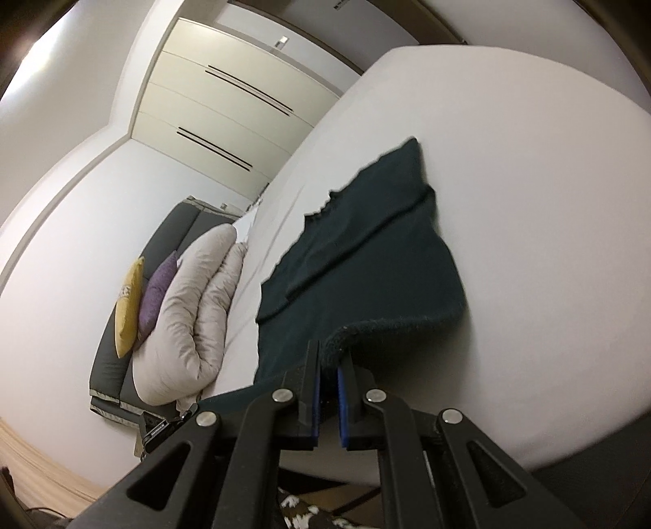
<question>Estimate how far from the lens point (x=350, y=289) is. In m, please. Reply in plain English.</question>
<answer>It's 0.3 m away.</answer>
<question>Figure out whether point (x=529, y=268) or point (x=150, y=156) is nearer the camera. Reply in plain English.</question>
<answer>Looks like point (x=529, y=268).</answer>
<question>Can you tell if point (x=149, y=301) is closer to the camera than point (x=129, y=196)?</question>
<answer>yep</answer>
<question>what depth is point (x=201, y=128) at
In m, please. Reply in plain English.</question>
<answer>About 2.1 m from the camera.</answer>
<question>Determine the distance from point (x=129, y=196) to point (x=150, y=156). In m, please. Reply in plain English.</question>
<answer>I get 0.7 m.</answer>
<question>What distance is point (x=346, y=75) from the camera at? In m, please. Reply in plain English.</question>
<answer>2.1 m.</answer>
